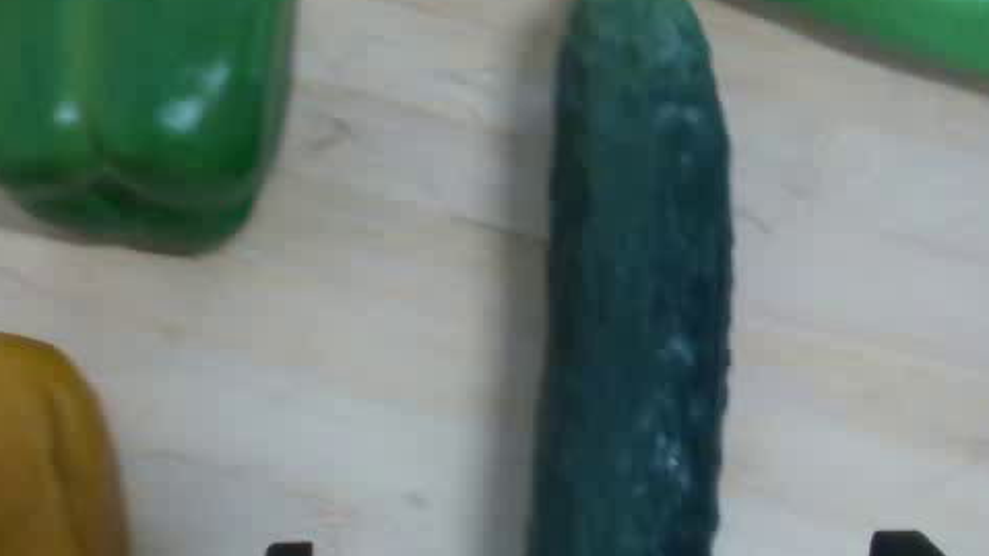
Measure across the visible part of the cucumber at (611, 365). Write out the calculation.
Real span ≈ 3.6 cm
Edge pixels: (546, 361), (725, 373)
Span in pixels = sqrt((725 - 546)^2 + (373 - 361)^2) = 179 px
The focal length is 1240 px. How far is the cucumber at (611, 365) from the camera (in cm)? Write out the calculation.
Distance from the camera = focal length * real span / span in pixels = 1240 * 3.6 / 179 = 24.9 cm
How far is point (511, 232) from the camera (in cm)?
30.6
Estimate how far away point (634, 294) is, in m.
0.254
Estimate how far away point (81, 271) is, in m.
0.301
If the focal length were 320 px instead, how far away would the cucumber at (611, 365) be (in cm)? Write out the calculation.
Distance from the camera = focal length * real span / span in pixels = 320 * 3.6 / 179 = 6.4 cm
